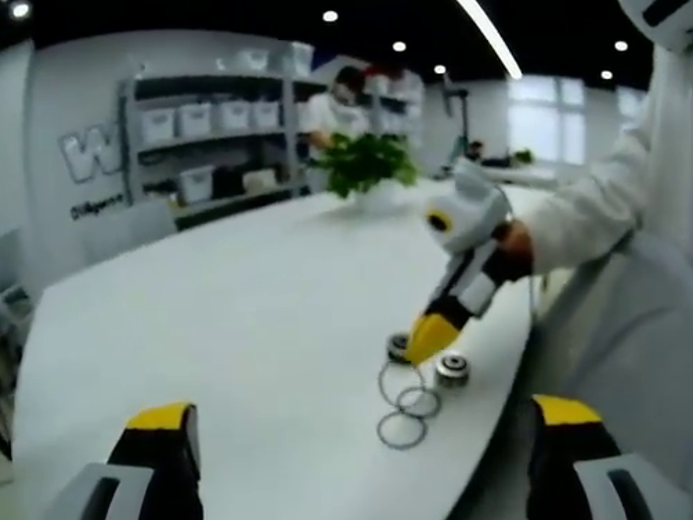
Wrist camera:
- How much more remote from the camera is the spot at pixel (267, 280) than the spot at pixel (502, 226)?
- 31.4 cm
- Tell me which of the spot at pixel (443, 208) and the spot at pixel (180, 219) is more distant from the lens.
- the spot at pixel (180, 219)
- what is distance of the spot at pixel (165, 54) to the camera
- 186.3 cm
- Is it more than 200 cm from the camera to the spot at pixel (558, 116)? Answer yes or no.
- yes
